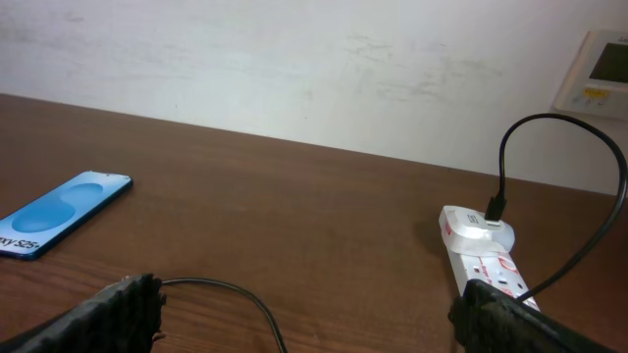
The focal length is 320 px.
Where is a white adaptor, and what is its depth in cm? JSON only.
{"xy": [478, 239], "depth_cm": 33.6}
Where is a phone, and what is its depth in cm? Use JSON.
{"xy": [35, 226], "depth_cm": 33.7}
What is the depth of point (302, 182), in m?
0.499
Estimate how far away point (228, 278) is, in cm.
31.4
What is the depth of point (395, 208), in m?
0.462
